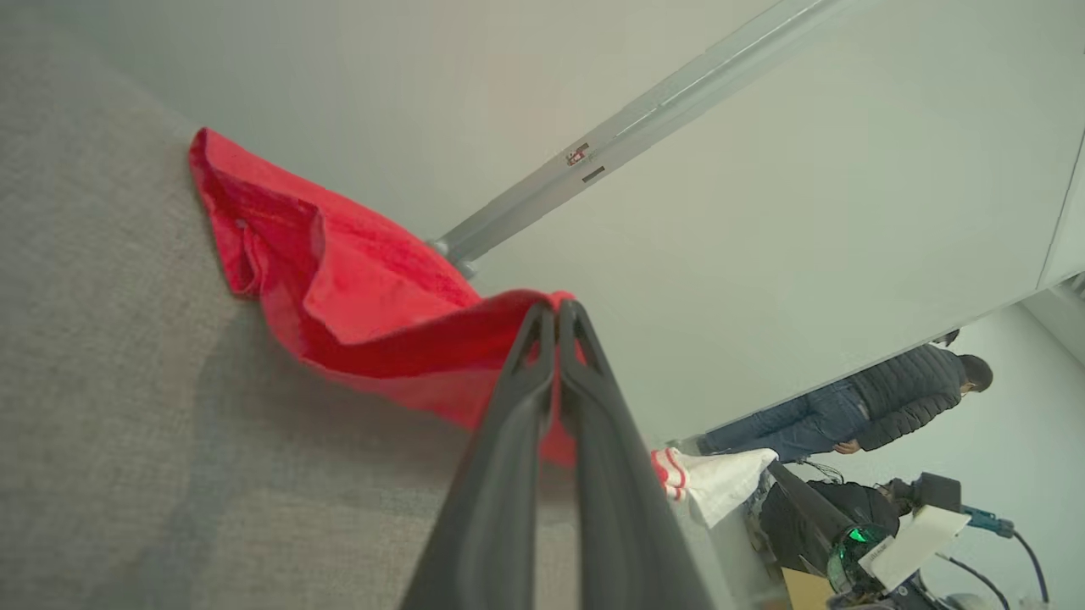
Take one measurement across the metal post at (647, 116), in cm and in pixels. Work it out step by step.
Actual span ≈ 6.5 cm
Opposite edges: (636, 99), (662, 138)
Span in pixels = sqrt((662 - 636)^2 + (138 - 99)^2) = 47 px
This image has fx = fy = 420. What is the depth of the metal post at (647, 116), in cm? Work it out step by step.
Distance = focal length * actual span / span in pixels = 420 * 6.5 / 47 = 58.1 cm
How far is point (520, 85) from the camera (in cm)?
49.7
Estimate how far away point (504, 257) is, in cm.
69.8
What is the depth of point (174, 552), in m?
0.129
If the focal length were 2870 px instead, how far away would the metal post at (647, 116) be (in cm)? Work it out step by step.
Distance = focal length * actual span / span in pixels = 2870 * 6.5 / 47 = 396.9 cm
